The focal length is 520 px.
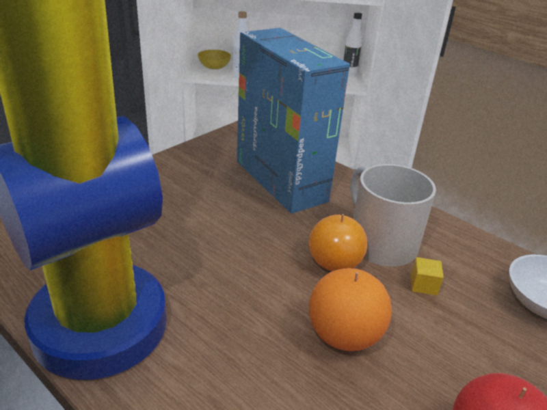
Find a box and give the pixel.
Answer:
(289,115)

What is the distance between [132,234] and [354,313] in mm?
310

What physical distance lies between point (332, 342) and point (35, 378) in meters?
0.957

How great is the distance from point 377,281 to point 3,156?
0.340 m

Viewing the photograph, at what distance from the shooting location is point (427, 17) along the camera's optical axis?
1.481 meters

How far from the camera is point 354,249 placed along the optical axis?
57.4cm

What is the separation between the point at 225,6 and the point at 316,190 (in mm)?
1483

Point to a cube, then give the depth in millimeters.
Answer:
(427, 276), 573 millimeters

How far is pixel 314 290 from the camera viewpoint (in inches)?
19.84

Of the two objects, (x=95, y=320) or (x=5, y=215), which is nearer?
(x=5, y=215)

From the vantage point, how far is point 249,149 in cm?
75.7

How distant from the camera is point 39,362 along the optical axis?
1.553 feet

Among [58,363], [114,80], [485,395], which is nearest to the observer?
[485,395]

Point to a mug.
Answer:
(390, 218)

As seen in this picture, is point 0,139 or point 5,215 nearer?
point 5,215

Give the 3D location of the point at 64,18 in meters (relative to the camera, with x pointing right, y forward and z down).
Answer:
(-0.127, 0.312, -0.113)

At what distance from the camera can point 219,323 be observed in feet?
1.748

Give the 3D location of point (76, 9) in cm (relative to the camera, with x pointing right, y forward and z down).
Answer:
(-12.0, 31.5, -11.9)

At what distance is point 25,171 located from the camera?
36.5cm

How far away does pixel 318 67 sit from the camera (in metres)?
0.598
